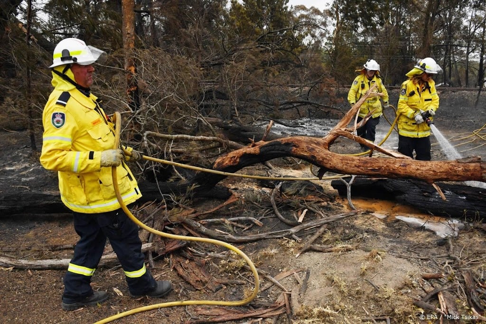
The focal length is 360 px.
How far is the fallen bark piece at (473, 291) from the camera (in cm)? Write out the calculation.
Opposite edges: (464, 271), (479, 313)
True size ≈ 33.2 cm
Size in pixels = sqrt((479 - 464)^2 + (313 - 271)^2) = 45 px
Depth = focal length * true size / size in pixels = 360 * 33.2 / 45 = 265.6 cm
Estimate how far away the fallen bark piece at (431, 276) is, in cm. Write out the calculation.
Opposite edges: (421, 276), (444, 276)
True size ≈ 18.5 cm
Size in pixels = 444 - 421 = 23 px
Depth = focal length * true size / size in pixels = 360 * 18.5 / 23 = 289.6 cm
